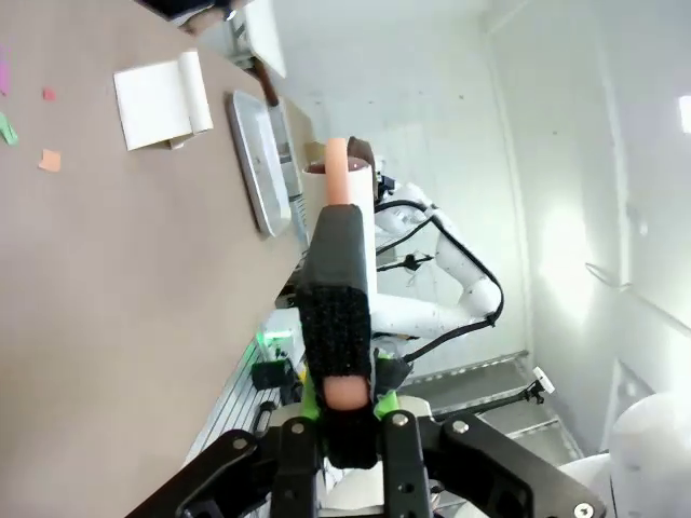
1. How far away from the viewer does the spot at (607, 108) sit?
Estimated at 207.9 centimeters.
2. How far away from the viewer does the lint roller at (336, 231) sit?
Estimated at 12.5 centimeters.
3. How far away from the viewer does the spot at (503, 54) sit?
Estimated at 346.2 centimeters.
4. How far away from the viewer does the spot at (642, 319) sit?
Estimated at 211.8 centimeters.
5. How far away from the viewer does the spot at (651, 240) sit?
Estimated at 193.3 centimeters.
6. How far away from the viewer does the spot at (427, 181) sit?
Estimated at 415.6 centimeters.
